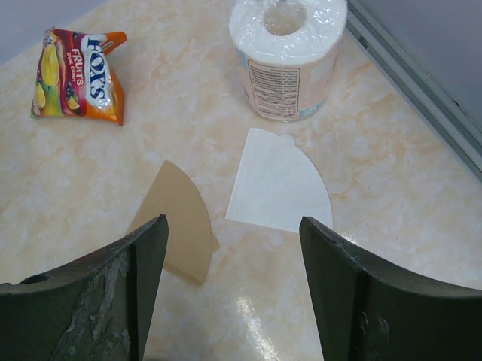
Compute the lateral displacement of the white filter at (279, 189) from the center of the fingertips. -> 5 cm to the right
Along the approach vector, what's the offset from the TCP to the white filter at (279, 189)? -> 13 cm
